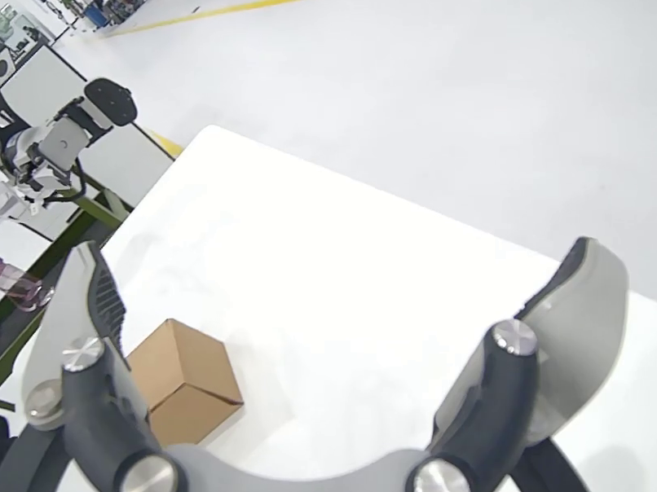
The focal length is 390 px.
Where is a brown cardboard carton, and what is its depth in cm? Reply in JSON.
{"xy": [181, 369], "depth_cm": 34.8}
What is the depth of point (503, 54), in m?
1.340
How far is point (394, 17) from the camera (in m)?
1.839
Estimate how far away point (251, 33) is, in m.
2.594
